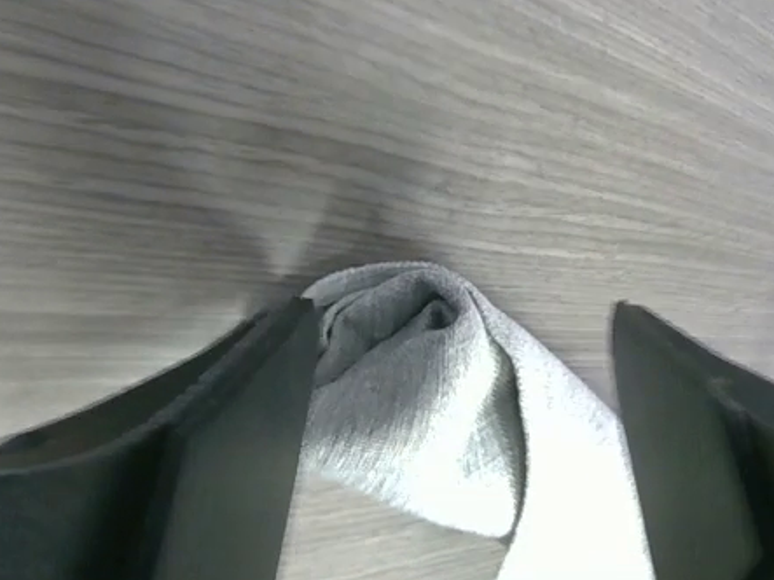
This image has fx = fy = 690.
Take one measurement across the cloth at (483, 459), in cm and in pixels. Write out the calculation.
Real size ≈ 5.5 cm
Edge pixels: (439, 523), (555, 357)
Apparent size = √((555 - 439)² + (523 - 357)²) = 203 px
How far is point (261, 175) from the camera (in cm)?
14.5
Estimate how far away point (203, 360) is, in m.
0.103
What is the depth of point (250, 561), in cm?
10.3
